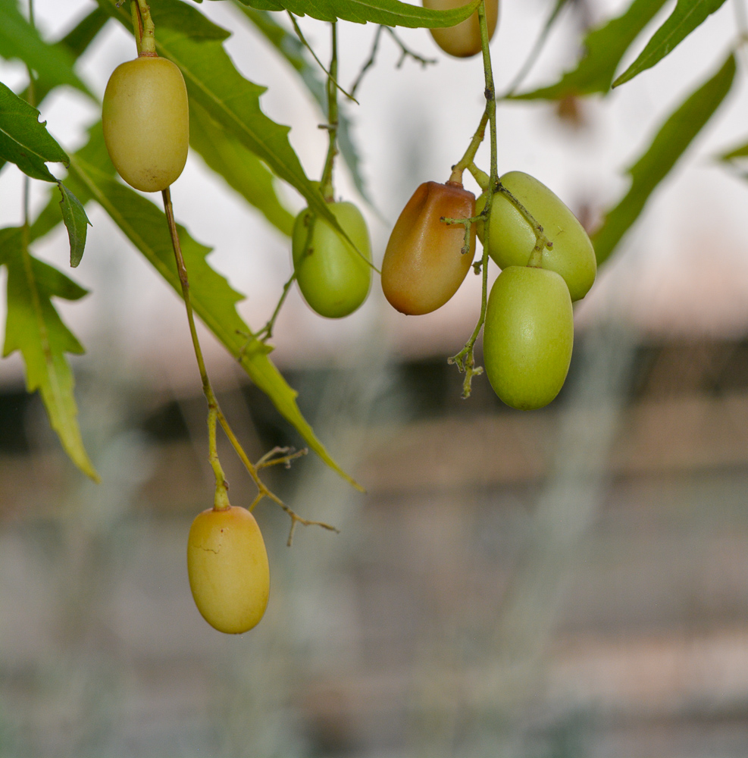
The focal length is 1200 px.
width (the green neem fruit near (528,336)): 0.01 metres
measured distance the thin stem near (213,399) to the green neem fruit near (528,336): 0.04 metres
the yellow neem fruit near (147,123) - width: 0.01 metres
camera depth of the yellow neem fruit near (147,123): 0.13 metres
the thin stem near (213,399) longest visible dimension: 0.05 metres
